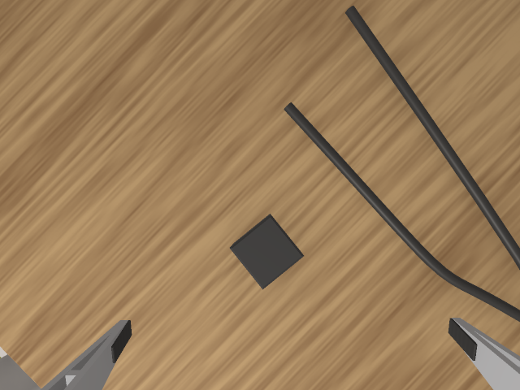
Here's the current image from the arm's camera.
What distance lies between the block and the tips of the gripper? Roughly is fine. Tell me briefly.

About 8 cm.

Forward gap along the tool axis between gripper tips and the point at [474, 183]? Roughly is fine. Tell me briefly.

Around 11 cm forward.

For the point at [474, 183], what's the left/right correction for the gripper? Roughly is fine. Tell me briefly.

13 cm right, roughly.

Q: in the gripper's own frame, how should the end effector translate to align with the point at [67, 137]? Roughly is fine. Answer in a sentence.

Translate 14 cm left and 6 cm up.

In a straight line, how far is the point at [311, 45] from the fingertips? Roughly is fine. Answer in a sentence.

It's 19 cm.

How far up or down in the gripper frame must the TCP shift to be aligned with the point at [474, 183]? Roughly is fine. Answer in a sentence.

Moving 3 cm up aligns it.

